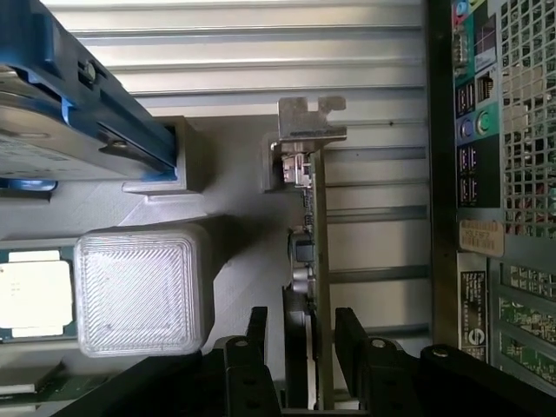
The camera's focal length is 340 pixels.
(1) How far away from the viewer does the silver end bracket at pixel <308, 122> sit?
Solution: Close to 9.4 centimeters.
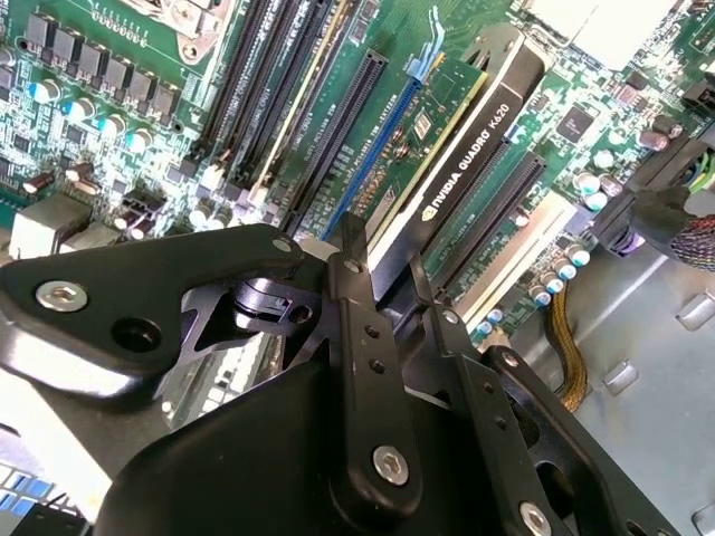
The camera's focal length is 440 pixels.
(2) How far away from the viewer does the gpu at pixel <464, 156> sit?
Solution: Close to 12.9 centimeters.
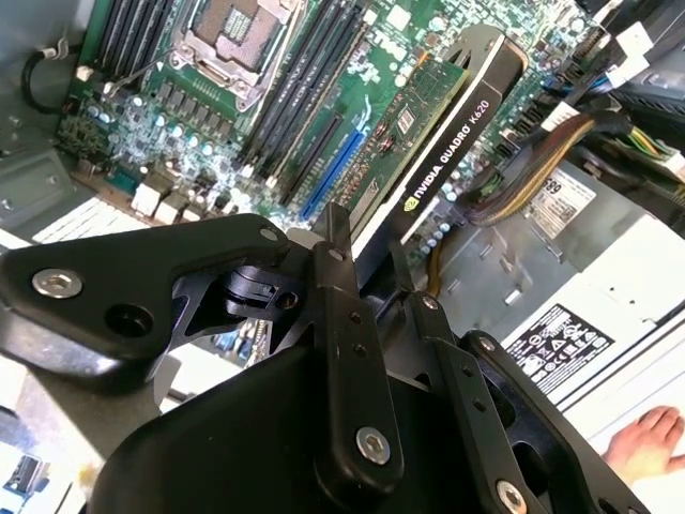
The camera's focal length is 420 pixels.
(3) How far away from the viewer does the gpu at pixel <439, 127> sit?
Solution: Close to 12.8 centimeters.
